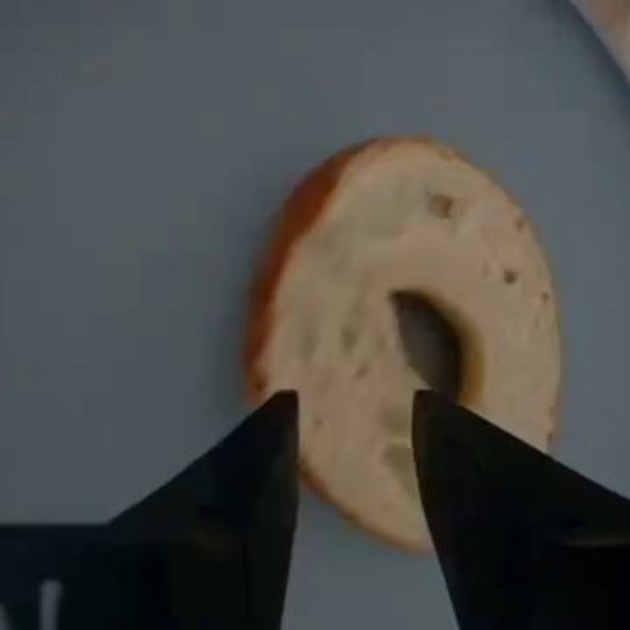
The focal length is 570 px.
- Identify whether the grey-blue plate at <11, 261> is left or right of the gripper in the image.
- left
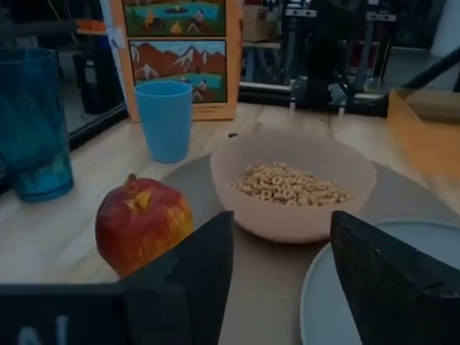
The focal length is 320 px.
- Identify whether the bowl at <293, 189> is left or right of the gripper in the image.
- right
